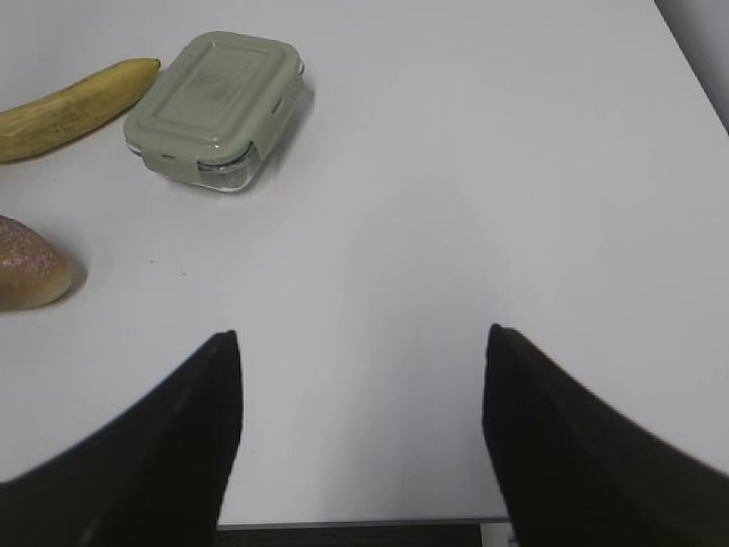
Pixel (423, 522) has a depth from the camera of 308mm.
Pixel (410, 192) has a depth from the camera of 440mm.
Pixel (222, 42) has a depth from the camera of 464mm.
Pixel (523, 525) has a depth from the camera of 100mm.
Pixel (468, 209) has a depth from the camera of 427mm.
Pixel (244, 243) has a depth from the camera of 418mm.
